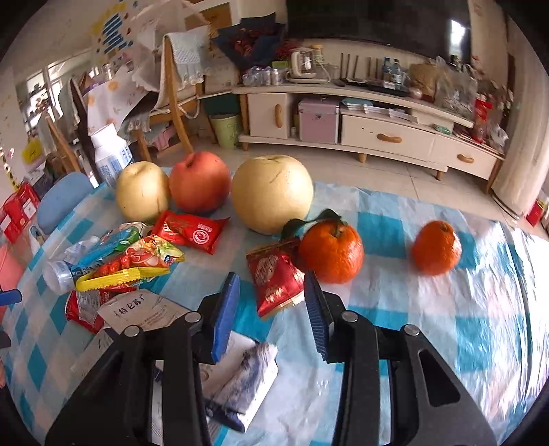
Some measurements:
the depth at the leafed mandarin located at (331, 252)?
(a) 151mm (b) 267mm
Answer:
(a)
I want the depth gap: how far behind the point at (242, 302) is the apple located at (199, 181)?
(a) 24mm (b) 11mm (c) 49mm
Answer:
(c)
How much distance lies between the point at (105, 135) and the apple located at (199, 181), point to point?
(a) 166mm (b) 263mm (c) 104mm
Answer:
(a)
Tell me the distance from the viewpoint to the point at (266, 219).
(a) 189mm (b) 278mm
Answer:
(a)
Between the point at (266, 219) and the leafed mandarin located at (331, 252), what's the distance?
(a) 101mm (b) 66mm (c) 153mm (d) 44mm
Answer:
(b)
